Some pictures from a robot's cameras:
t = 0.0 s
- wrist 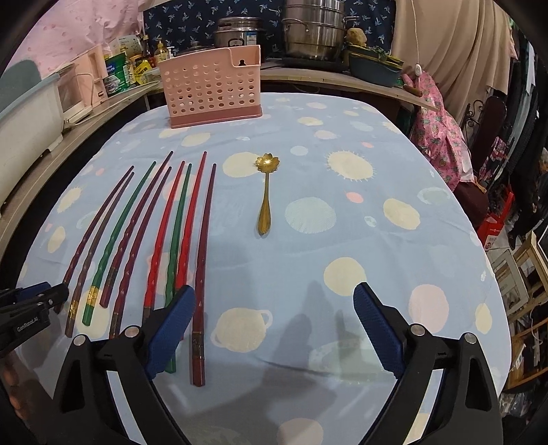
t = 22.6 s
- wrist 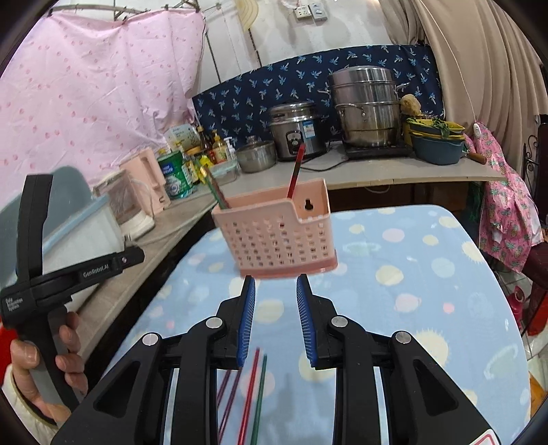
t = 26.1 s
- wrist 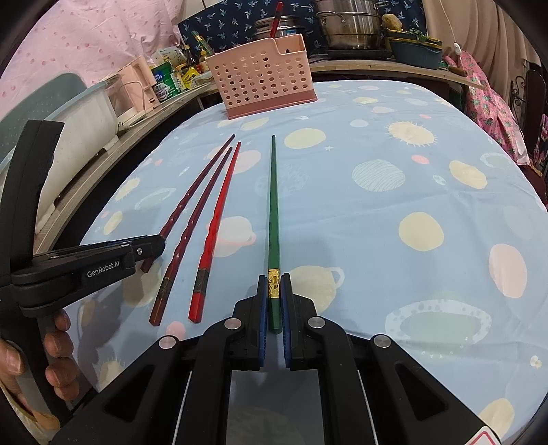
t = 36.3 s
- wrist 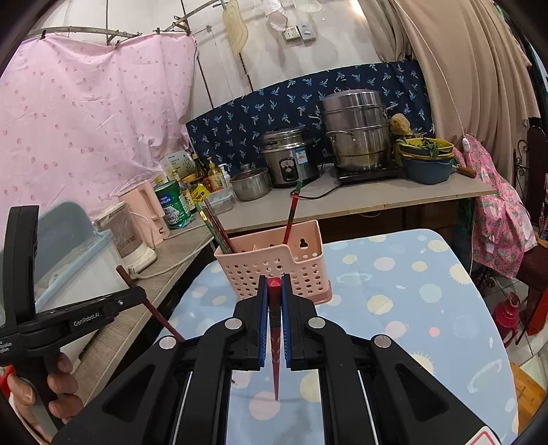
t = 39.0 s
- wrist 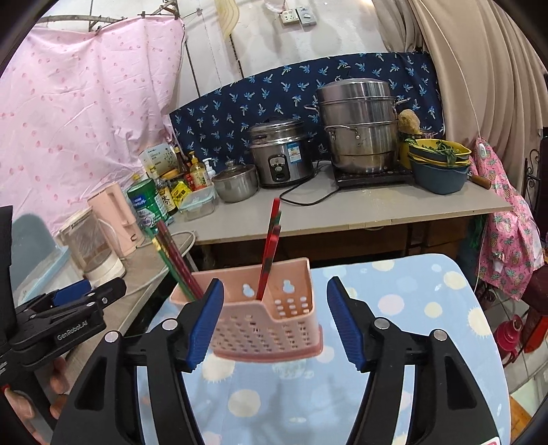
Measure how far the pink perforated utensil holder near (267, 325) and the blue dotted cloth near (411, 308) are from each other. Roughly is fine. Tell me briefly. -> Around 245 millimeters, point to point.
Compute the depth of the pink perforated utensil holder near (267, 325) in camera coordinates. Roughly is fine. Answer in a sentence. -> I'd estimate 237 millimeters.
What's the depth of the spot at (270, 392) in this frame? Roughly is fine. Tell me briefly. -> 237 millimeters.
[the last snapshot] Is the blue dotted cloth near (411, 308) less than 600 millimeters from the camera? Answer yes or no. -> yes
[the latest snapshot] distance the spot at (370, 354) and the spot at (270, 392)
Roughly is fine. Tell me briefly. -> Straight line: 259 millimeters.
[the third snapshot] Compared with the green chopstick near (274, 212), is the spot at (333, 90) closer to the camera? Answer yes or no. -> no
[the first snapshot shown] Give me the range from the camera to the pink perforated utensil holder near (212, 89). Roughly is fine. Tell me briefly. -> Depth: 304 millimeters.
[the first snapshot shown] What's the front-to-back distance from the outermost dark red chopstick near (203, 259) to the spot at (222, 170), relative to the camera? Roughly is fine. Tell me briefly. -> 79 millimeters more distance.
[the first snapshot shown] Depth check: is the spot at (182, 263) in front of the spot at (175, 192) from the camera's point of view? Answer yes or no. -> yes
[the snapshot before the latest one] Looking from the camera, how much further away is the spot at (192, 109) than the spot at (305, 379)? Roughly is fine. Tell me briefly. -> by 932 millimeters
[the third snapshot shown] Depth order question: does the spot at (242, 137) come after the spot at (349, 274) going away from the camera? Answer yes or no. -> yes
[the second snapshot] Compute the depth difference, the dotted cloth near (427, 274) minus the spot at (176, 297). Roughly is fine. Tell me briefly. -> Around -121 millimeters, I think.
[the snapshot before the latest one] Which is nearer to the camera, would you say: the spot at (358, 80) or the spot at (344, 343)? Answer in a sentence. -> I'd say the spot at (344, 343).
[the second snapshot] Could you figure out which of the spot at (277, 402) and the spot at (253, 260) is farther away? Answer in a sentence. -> It's the spot at (253, 260).
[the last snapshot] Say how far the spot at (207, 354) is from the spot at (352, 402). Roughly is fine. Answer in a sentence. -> It's about 252 millimeters.
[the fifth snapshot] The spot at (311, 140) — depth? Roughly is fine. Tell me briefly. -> Close to 979 millimeters.
